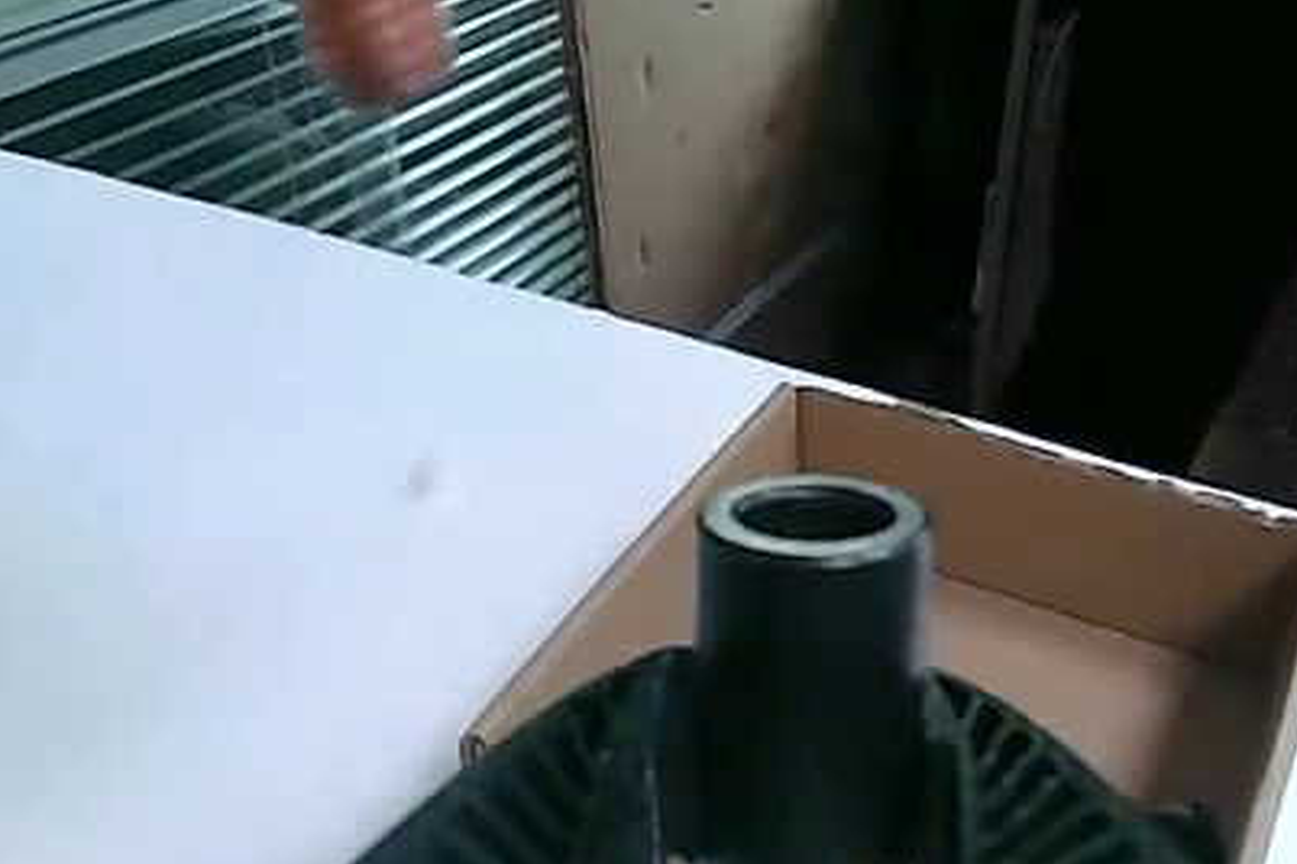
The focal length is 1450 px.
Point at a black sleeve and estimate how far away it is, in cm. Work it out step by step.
Location: (813, 648)
Endpoints: (701, 714), (921, 726)
Apparent size = √((921 - 701)² + (726 - 714)²) = 220 px
Physical size ≈ 2.1 cm
Depth = focal length · physical size / apparent size = 1450 · 2.1 / 220 = 13.8 cm
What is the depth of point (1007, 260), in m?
1.187
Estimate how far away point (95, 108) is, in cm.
80.9
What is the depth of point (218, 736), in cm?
35.2
